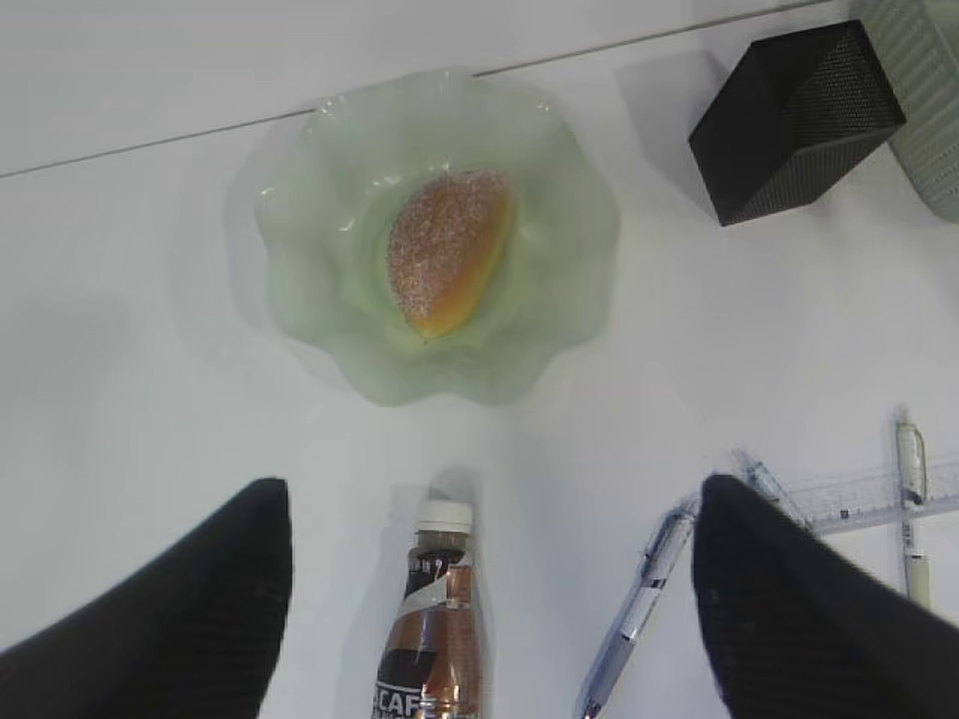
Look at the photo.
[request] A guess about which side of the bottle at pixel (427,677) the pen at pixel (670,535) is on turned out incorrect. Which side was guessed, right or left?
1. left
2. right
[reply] 1
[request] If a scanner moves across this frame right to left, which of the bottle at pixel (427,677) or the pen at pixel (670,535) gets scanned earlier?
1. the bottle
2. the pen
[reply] 2
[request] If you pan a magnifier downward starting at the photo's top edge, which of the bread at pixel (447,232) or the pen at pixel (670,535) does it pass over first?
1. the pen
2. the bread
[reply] 2
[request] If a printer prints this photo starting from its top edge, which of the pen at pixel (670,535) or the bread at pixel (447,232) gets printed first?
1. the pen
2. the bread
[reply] 2
